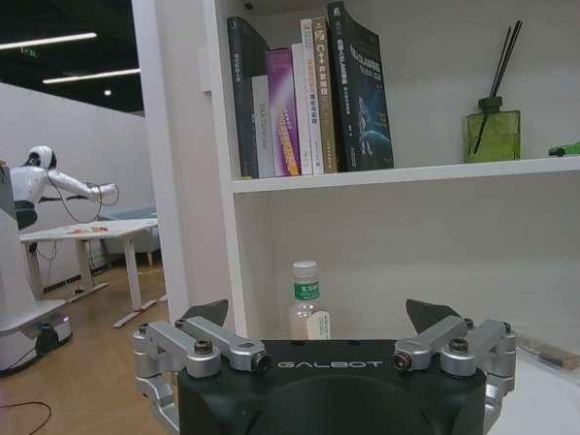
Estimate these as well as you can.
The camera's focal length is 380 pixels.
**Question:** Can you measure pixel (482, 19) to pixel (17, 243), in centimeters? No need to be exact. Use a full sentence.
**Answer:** The estimated distance from pixel (17, 243) to pixel (482, 19) is 275 cm.

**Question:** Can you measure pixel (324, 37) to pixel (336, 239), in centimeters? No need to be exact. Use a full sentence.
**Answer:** The estimated distance from pixel (336, 239) to pixel (324, 37) is 40 cm.

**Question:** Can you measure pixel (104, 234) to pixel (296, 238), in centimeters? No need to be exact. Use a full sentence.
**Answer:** The estimated distance from pixel (296, 238) to pixel (104, 234) is 262 cm.

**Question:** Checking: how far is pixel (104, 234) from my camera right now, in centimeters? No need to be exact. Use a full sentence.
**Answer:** Relative to the camera, pixel (104, 234) sits at a depth of 300 cm.

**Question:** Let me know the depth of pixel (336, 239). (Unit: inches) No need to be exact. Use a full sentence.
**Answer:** From where the picture was taken, pixel (336, 239) is about 32 in away.

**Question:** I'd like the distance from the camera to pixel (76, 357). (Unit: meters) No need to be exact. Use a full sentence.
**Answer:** Measured from the camera, pixel (76, 357) is 2.54 m away.

